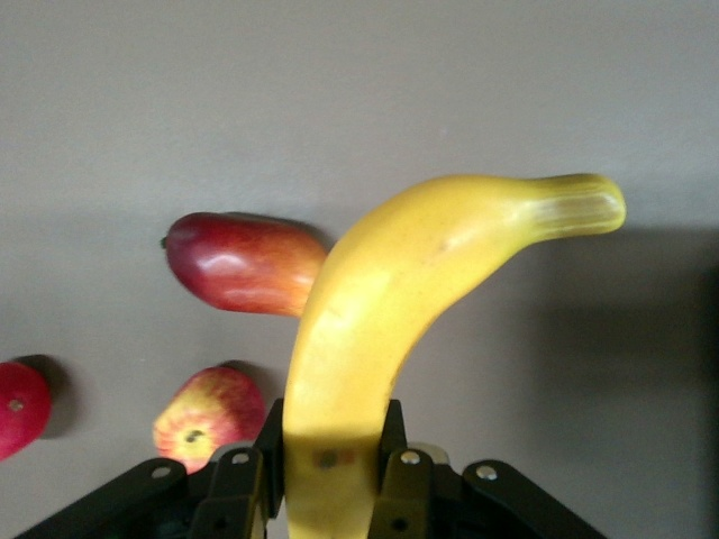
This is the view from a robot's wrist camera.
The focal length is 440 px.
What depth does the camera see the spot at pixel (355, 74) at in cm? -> 29.8 cm
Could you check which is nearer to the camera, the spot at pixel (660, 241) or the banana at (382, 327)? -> the banana at (382, 327)
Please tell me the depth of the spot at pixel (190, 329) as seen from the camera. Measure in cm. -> 34.4 cm
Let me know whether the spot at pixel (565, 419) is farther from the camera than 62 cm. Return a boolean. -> false
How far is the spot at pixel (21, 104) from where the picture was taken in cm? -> 32.9 cm
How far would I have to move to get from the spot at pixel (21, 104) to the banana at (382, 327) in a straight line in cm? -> 36.6 cm
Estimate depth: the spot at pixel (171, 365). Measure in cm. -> 35.1 cm
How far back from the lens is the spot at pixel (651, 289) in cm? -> 29.9 cm
